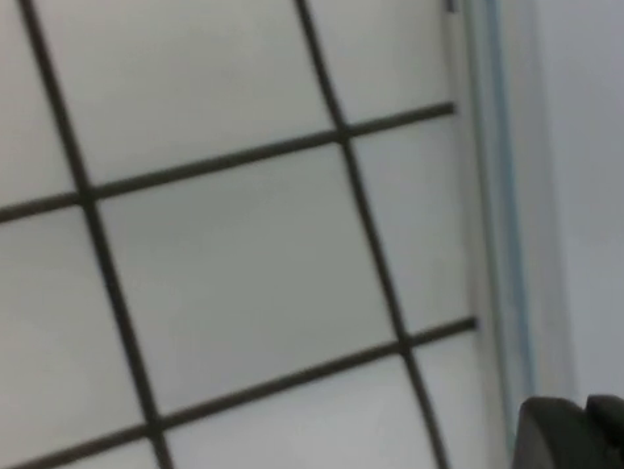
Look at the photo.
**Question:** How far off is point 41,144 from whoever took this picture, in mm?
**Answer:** 166

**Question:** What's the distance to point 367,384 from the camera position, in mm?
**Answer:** 182

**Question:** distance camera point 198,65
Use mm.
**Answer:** 180

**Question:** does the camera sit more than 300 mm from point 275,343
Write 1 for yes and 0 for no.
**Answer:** 0

